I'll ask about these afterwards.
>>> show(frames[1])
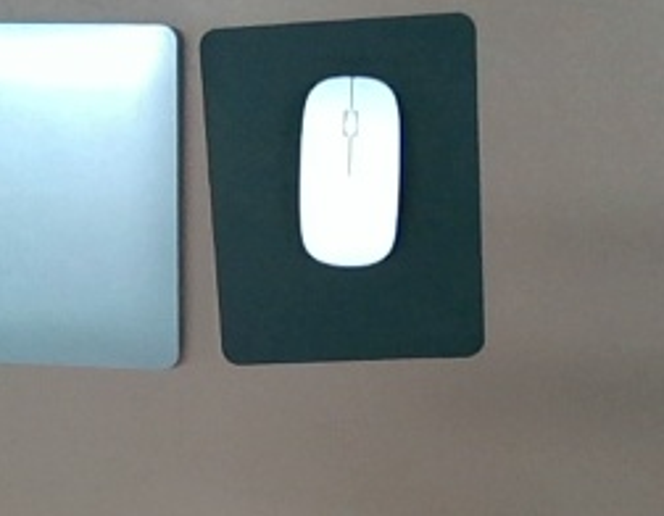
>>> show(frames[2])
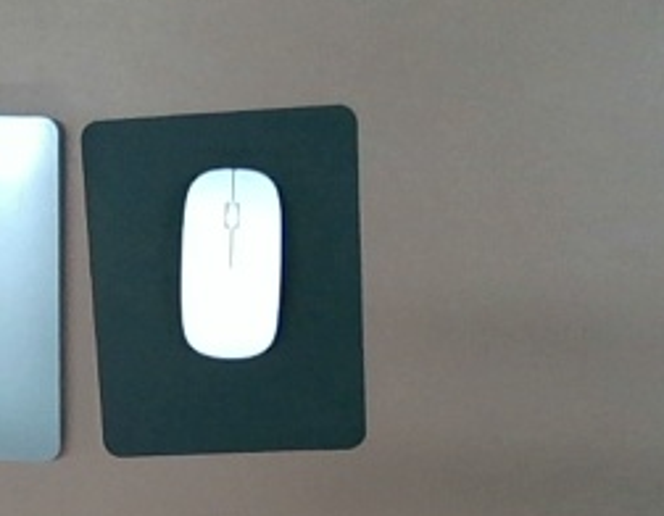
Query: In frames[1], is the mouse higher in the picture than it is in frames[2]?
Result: Yes.
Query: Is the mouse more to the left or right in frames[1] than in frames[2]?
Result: Right.
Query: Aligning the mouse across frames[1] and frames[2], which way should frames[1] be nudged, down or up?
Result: Down.
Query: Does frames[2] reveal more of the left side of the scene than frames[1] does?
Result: No.
